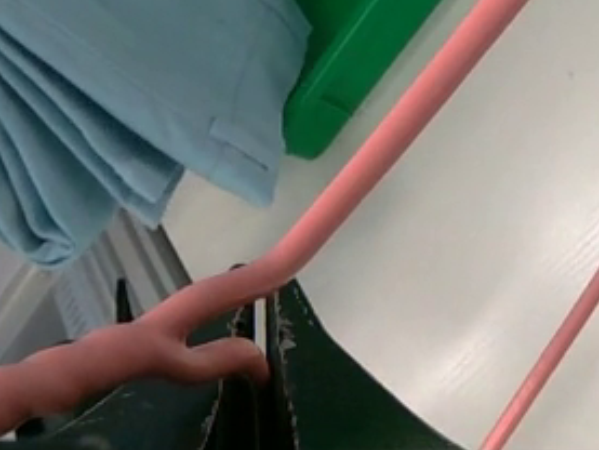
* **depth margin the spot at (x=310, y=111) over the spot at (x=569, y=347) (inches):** 5
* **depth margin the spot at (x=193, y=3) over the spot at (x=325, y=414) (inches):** 18
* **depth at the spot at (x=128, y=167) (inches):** 20
